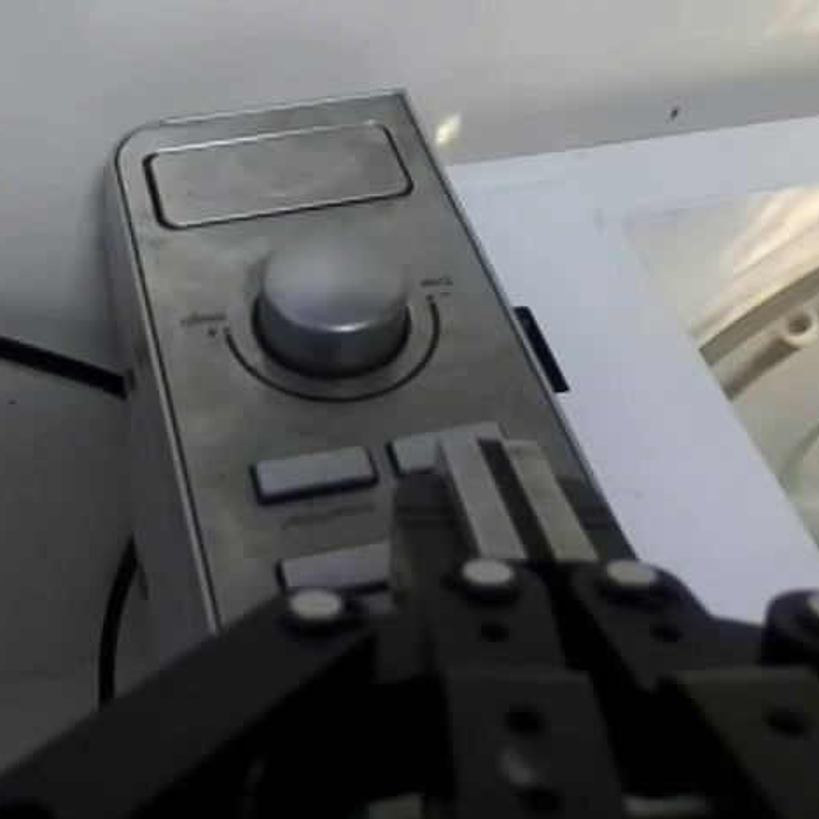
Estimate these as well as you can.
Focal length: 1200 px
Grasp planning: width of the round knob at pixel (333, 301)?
3.1 cm
